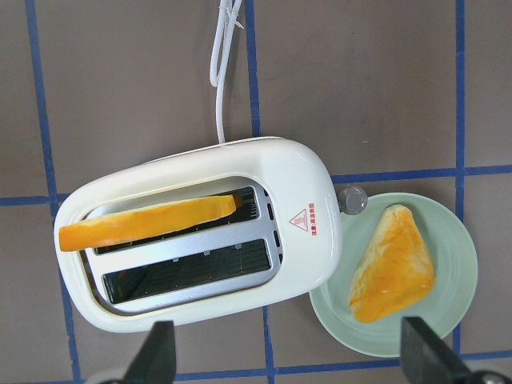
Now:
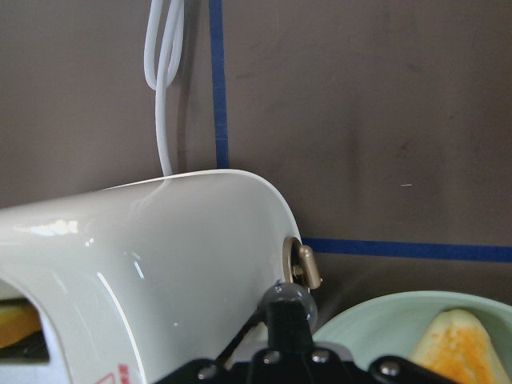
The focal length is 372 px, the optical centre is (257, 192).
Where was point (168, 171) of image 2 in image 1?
[222, 140]
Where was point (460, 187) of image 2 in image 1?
[391, 141]
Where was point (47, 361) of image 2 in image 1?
[256, 216]
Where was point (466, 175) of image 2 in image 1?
[394, 135]
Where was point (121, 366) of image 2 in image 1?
[310, 204]
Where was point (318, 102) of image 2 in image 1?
[316, 96]
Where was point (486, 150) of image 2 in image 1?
[403, 121]
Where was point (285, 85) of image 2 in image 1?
[296, 85]
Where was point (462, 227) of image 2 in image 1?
[393, 162]
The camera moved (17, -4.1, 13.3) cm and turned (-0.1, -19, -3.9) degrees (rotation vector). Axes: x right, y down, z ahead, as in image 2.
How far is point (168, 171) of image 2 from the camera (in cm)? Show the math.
Match in image 1: (222, 140)
Lens distortion: small
Corrected for the turn = (222, 140) rotated by (0.1, 19, 3.9) degrees = (351, 140)
Disparity in x = 351 - 168 = 183 px
Pixels from centre = 351 - 257 = 94 px
Depth = (focal length · move right - pixels from centre · move ahead) / disparity = (372 · 17 - 94 · 13.3) / 183 = (6324 - 1250.2) / 183 = 5073.8 / 183 = 27.7 cm
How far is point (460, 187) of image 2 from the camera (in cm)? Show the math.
Match in image 1: (391, 141)
Lens distortion: small
Corrected for the turn = (391, 141) rotated by (0.1, 19, 3.9) degrees = (560, 146)
Disparity in x = 560 - 460 = 100 px
Pixels from centre = 560 - 257 = 303 px
Depth = (focal length · move right - pixels from centre · move ahead) / disparity = (372 · 17 - 303 · 13.3) / 100 = (6324 - 4029.9) / 100 = 2294.1 / 100 = 22.9 cm
